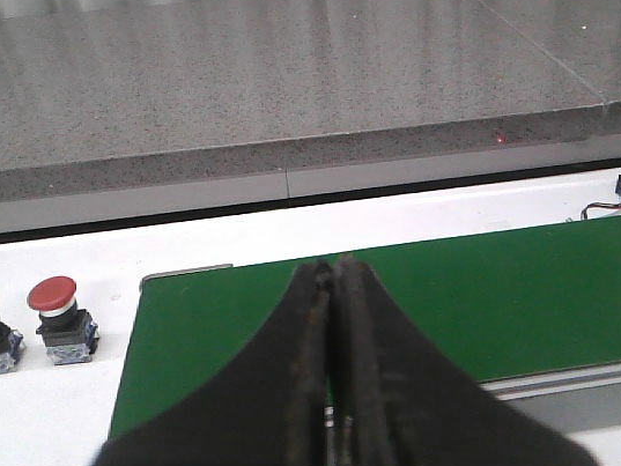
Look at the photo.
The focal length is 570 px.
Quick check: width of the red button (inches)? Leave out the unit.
1.5
